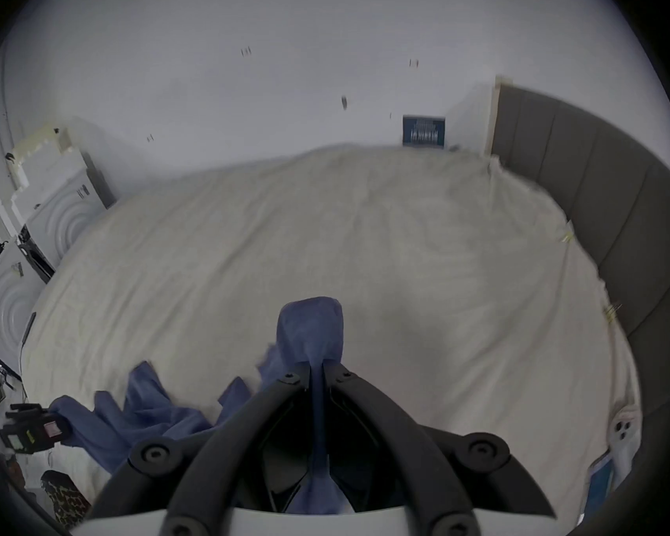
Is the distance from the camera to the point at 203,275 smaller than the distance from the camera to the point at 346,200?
Yes.
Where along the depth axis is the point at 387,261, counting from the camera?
About 35.1 cm.
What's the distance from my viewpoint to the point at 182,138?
About 77.3 cm.
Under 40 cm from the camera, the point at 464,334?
Yes.
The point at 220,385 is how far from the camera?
About 24.1 cm.
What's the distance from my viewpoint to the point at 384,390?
About 22.8 cm.
